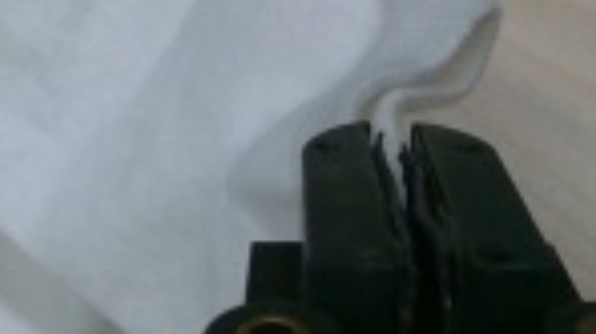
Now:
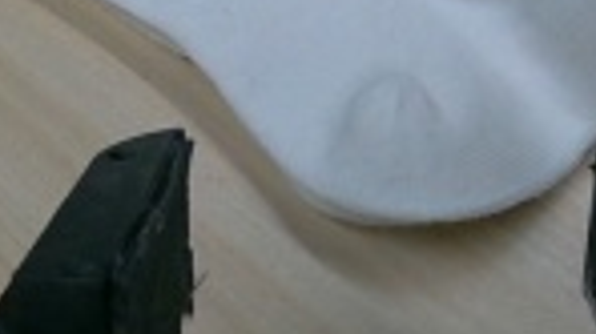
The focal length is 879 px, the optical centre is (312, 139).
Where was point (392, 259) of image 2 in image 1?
out of view
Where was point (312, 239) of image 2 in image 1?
out of view
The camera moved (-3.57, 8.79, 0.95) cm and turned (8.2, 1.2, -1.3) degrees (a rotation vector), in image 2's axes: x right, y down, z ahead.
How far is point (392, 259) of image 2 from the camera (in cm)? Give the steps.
Same point in image 1: out of view, so can't triangulate
Depth ≈ 14.6 cm
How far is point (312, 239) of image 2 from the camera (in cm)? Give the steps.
Same point in image 1: out of view, so can't triangulate
Depth ≈ 14.9 cm
